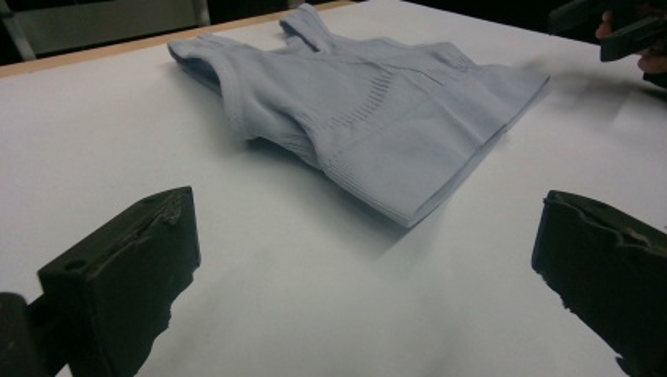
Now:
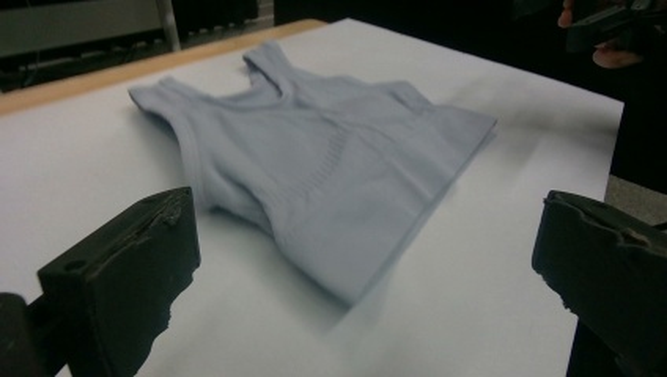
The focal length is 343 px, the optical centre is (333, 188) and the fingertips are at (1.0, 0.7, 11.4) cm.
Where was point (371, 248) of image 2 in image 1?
[422, 178]
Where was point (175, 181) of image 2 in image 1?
[211, 121]
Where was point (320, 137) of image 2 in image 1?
[362, 78]
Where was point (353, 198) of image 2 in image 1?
[400, 131]
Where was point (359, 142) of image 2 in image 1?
[405, 82]
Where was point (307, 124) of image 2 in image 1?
[349, 67]
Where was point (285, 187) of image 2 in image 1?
[328, 117]
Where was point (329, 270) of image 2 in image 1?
[378, 190]
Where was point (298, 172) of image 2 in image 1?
[341, 106]
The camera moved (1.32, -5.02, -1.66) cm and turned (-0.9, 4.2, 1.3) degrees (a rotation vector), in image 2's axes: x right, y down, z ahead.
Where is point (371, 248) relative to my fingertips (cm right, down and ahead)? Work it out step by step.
Match in image 1: (422, 178)
Lens distortion: small
Without the rotation = (422, 178) rotated by (0.9, -4.2, -1.3) degrees = (395, 171)
Shift in y = 171 - 248 = -77 px
Pixels from centre = 171 - 188 = -17 px
Depth = (focal length * move down - pixels from centre * move ahead) / shift = (343 * (-5.02) - (-17) * (-1.66)) / (-77) = (-1721.86 - 28.22) / (-77) = -1750.08 / (-77) = 22.7 cm
Right of the camera = (x - centre x) * depth / focal length = (371 - 333) * 22.7 / 343 = 2.5 cm
Down from the camera = (y - centre y) * depth / focal length = (248 - 188) * 22.7 / 343 = 4.0 cm
From the fingertips = (right, down, depth) - fingertips = (2.5, 4.0, 22.7) - (1.0, 0.7, 11.4) = (1.5, 3.3, 11.3) cm
Is that point where the fingertips would close? no
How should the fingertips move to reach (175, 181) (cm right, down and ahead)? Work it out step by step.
Match in image 1: (211, 121)
Lens distortion: small
Without the rotation = (211, 121) rotated by (0.9, -4.2, -1.3) degrees = (180, 116)
Shift in y = 116 - 181 = -65 px
Pixels from centre = 116 - 188 = -72 px
Depth = (focal length * move down - pixels from centre * move ahead) / shift = (343 * (-5.02) - (-72) * (-1.66)) / (-65) = (-1721.86 - 119.52) / (-65) = -1841.38 / (-65) = 28.3 cm
Right of the camera: about -13.2 cm
Down from the camera: about -0.6 cm
From the fingertips = (right, down, depth) - fingertips = (-13.2, -0.6, 28.3) - (1.0, 0.7, 11.4) = (-14.2, -1.3, 16.9) cm
Is that point where the fingertips would close? no
